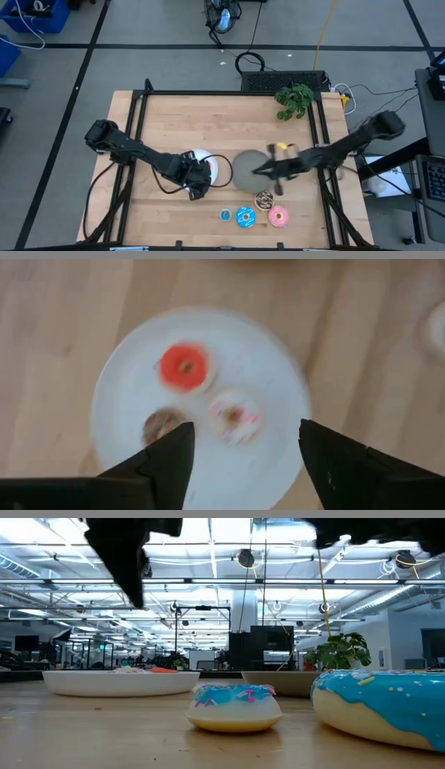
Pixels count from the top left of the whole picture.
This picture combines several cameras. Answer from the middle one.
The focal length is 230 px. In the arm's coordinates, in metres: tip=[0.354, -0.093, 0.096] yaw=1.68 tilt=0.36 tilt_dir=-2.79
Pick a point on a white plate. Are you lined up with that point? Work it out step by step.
White plate: pixel (139, 350)
Going straight down, the gripper lands at: (245, 407)
Gap right in the image ≈ -0.102 m
Gap up in the image ≈ 0.054 m
Image right, in the arm's axes = (cos(yaw), sin(yaw)) = (cos(1.68), sin(1.68)) = (-0.109, 0.994)
Image up, in the arm's axes = (-sin(yaw), cos(yaw)) = (-0.994, -0.109)
Move = gap right · image right + gap up · image up = -0.102 · (-0.109, 0.994) + 0.054 · (-0.994, -0.109) = (-0.043, -0.107) m
New position = tip + move = (0.354, -0.093) + (-0.043, -0.107) = (0.311, -0.200) m
Distance to move = √((-0.043)² + (-0.107)²) = 0.115 m
Lined up (within 0.02 m)? 0.115 ≥ 0.02, so no
